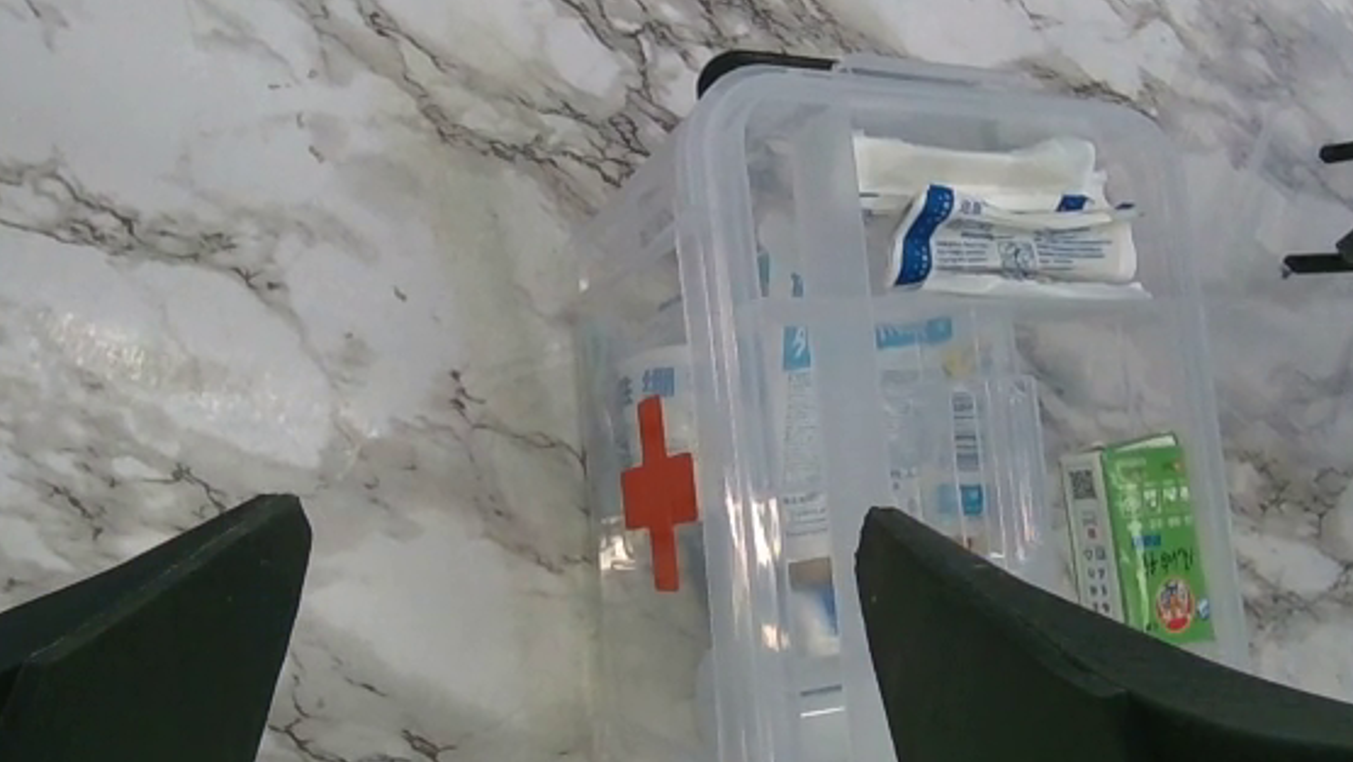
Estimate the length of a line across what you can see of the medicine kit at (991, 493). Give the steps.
Actual size ≈ 19.6 cm
Edges: (592, 511), (1222, 484)
Apparent size = √((1222 − 592)² + (511 − 484)²) = 631 px
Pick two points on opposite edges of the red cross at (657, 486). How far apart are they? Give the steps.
Actual size ≈ 5.7 cm
Edges: (649, 397), (668, 591)
Apparent size = √((668 − 649)² + (591 − 397)²) = 195 px
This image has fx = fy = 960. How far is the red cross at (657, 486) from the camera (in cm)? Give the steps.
Depth = focal length × actual size / apparent size = 960 × 5.7 / 195 = 28.1 cm
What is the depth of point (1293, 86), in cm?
50.3
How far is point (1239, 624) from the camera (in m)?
0.28
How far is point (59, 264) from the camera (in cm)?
28.9
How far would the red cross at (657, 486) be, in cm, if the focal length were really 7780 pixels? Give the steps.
Depth = focal length × actual size / apparent size = 7780 × 5.7 / 195 = 227.4 cm
